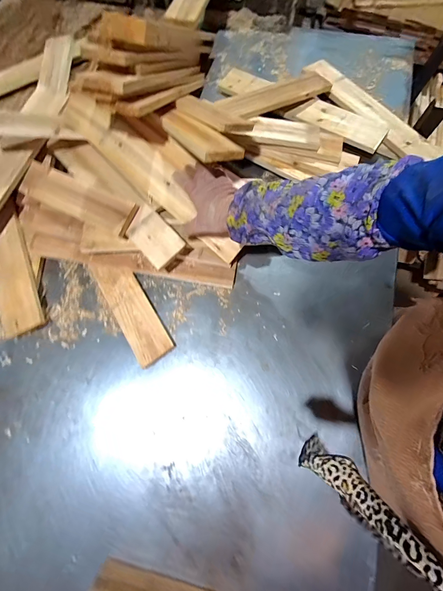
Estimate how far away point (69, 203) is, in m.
0.581
